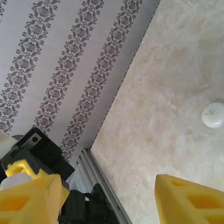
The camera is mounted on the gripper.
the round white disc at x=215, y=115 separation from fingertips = 31.4 centimetres
